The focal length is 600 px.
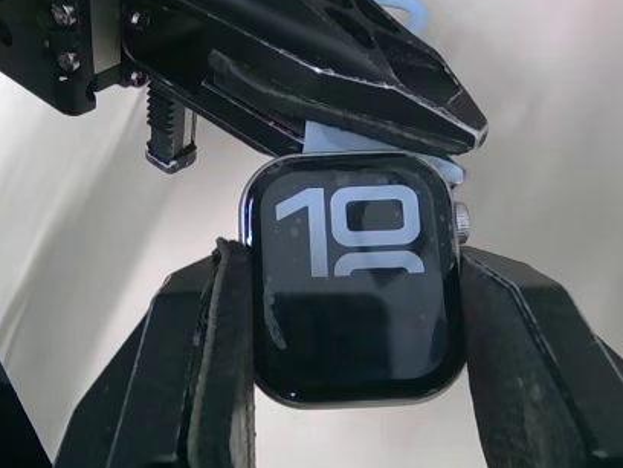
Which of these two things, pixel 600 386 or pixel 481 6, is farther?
pixel 481 6

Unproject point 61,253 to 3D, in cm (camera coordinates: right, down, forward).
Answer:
(-12.5, 1.0, 29.6)

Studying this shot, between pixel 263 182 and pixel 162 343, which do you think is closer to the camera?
pixel 162 343

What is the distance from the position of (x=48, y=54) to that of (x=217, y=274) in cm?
5.1

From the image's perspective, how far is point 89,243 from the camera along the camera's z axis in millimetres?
283

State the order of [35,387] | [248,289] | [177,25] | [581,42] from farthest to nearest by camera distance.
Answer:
[35,387] > [581,42] > [177,25] > [248,289]

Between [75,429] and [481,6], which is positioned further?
[481,6]

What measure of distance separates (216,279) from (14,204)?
0.973 feet

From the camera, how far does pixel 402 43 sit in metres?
0.10

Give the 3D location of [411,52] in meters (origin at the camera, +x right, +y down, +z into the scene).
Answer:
(0.017, -0.030, 0.100)

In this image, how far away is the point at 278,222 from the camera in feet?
0.31

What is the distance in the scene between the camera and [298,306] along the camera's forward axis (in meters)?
0.09

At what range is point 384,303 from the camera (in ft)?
0.30

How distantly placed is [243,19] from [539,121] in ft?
0.32

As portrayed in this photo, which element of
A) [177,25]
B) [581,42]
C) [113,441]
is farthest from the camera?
[581,42]

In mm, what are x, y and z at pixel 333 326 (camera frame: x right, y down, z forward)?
(3, 14, 92)

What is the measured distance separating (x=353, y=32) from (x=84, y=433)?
7.3 centimetres

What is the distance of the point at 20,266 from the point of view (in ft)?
1.05

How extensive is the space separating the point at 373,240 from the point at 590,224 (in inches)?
3.25

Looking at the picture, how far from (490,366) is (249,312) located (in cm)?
3.4

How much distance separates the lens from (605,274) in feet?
0.48

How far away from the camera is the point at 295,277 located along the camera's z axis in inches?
3.68

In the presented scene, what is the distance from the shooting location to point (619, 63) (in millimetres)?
155
